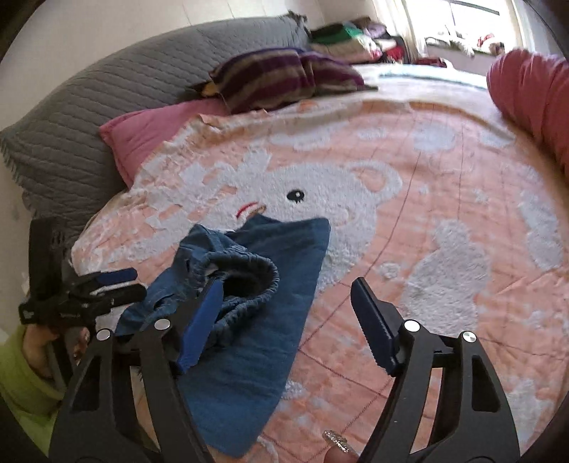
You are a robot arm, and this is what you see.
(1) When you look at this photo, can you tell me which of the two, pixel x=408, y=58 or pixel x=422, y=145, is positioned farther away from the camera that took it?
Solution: Pixel x=408, y=58
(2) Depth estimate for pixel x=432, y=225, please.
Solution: Approximately 0.214 meters
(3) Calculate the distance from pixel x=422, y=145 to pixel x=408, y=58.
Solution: Approximately 2.262 meters
